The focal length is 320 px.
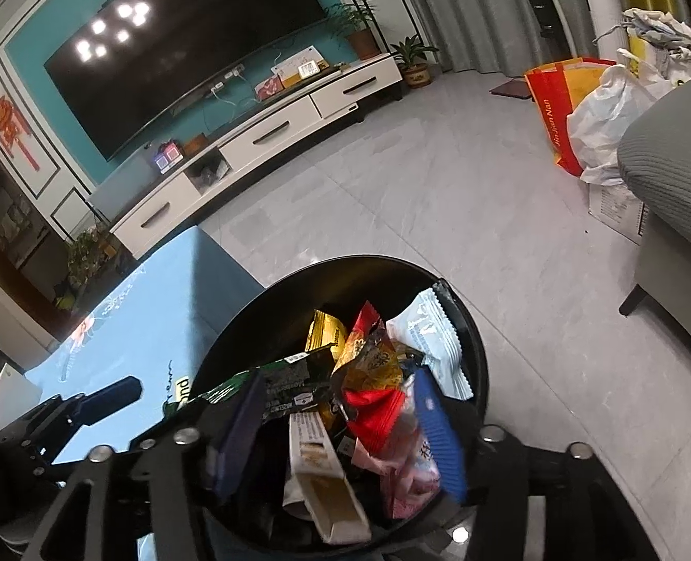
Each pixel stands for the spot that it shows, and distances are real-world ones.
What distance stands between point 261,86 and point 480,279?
1.801m

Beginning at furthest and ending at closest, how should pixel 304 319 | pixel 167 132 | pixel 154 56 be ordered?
pixel 167 132 > pixel 154 56 > pixel 304 319

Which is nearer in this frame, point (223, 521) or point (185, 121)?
point (223, 521)

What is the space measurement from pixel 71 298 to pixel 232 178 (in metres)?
2.492

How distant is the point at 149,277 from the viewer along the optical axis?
45.8 cm

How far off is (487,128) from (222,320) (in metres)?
1.308

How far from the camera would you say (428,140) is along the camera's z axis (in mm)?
1276

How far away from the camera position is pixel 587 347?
1.556 ft

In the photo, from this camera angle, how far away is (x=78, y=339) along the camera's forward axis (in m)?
0.478

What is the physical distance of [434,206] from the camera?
3.111 ft

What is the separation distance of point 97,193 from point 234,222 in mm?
936

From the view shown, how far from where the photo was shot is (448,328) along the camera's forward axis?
0.633 ft

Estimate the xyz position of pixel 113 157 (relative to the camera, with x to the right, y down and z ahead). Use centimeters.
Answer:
(-146.0, -79.8, 150.8)

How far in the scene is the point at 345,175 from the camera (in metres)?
1.358

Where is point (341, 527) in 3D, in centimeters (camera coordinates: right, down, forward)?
(-0.1, 10.5, 10.6)

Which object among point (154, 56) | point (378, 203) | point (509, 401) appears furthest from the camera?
point (154, 56)

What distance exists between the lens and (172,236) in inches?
69.49

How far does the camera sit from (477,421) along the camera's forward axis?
0.079 m

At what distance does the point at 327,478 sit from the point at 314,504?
1.4 centimetres

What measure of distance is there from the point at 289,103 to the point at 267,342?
5.569 ft

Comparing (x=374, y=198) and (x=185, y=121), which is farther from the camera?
(x=185, y=121)

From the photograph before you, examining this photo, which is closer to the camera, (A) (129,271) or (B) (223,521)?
(B) (223,521)

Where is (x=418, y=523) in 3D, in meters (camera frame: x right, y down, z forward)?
(0.033, 0.108, 0.110)
